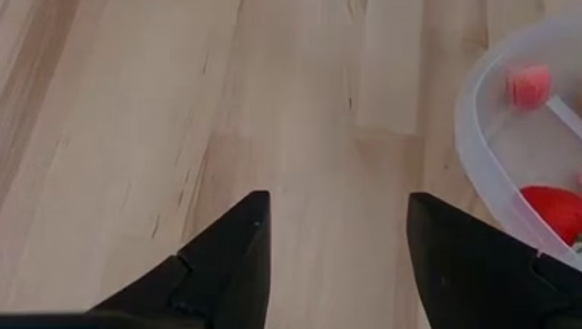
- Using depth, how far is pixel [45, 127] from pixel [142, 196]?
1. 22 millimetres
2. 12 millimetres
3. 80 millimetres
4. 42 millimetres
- 3.
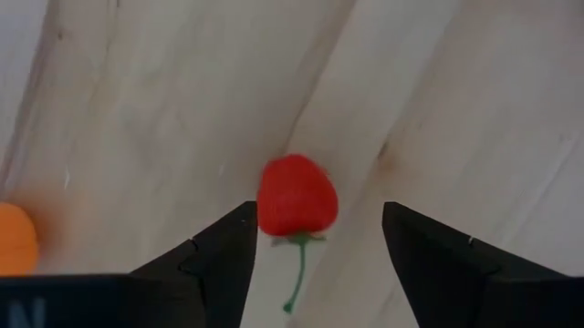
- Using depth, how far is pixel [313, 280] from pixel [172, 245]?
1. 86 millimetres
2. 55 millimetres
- 1.
